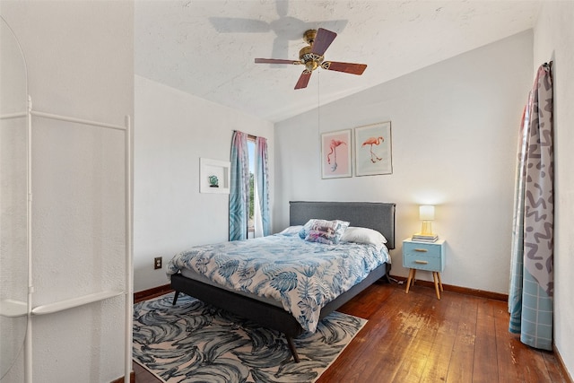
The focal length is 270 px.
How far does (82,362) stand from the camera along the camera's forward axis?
1.47 m

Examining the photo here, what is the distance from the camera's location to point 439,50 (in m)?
3.25

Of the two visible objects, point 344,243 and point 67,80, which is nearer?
point 67,80

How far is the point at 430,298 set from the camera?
3.17m

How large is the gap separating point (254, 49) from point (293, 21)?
56 cm

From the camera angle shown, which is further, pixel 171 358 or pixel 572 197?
pixel 171 358

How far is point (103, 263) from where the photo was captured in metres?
1.55

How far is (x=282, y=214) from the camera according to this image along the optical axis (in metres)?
5.05

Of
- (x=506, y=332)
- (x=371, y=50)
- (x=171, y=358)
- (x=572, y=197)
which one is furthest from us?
(x=371, y=50)

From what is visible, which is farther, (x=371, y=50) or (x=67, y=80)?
(x=371, y=50)

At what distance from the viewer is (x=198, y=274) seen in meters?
2.60

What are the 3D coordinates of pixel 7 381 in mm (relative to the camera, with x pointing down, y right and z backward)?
(887, -1303, -1241)

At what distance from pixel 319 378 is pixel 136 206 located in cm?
267

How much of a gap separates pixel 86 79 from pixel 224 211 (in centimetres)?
285

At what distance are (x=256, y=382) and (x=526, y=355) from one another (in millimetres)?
2027

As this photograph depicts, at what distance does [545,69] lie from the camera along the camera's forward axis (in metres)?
2.11

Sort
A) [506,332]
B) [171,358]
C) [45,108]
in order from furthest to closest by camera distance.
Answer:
[506,332], [171,358], [45,108]

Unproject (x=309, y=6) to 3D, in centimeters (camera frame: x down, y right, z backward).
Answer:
(-160, 20, -231)

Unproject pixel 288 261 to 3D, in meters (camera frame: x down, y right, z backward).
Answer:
(0.64, 0.01, -2.42)

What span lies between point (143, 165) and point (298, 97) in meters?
2.43

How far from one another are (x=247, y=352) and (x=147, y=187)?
2.27 m

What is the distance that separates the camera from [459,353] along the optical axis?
2.04m

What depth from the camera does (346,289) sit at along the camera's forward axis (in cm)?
242
